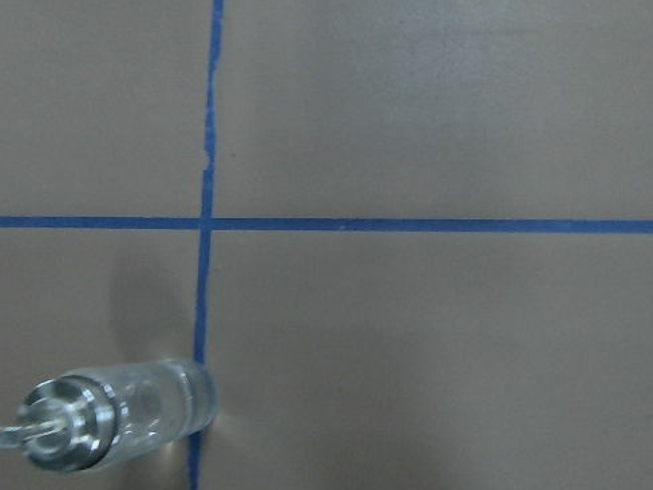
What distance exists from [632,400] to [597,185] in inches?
6.28

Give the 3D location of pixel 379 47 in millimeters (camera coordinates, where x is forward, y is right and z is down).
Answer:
(503, 43, -159)

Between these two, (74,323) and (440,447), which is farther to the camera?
(74,323)

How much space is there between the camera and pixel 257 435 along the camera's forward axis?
48.0 cm

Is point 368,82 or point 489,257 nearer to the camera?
point 489,257

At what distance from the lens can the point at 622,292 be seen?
45.0 cm

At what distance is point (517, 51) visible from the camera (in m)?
0.485

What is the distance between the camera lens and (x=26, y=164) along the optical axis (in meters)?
0.542

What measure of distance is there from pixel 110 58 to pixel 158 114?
0.069 m

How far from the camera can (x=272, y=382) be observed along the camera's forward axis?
483 mm

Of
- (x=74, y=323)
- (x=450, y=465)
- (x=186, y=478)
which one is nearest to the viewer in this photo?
(x=450, y=465)

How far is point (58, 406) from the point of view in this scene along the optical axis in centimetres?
32.9

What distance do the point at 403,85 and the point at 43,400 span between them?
0.342 meters

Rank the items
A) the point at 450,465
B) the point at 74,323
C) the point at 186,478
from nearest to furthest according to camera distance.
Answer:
the point at 450,465 < the point at 186,478 < the point at 74,323

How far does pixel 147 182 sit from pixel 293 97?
14.1cm

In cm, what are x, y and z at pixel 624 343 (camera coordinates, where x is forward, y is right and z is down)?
(44.5, 21.6, 7.2)

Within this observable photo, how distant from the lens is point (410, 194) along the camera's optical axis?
484mm

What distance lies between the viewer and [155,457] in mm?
491

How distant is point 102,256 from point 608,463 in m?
0.425

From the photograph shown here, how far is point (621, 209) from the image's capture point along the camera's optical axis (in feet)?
1.500

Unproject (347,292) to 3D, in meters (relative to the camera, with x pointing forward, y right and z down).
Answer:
(0.483, 0.016, 0.037)

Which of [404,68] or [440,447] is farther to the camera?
[404,68]

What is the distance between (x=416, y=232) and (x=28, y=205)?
0.332m
